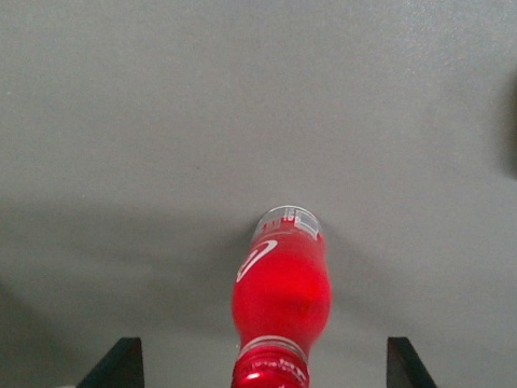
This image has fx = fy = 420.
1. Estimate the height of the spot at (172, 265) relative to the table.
0.0cm
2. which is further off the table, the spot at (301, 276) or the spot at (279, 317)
the spot at (279, 317)
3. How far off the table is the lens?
30.6cm
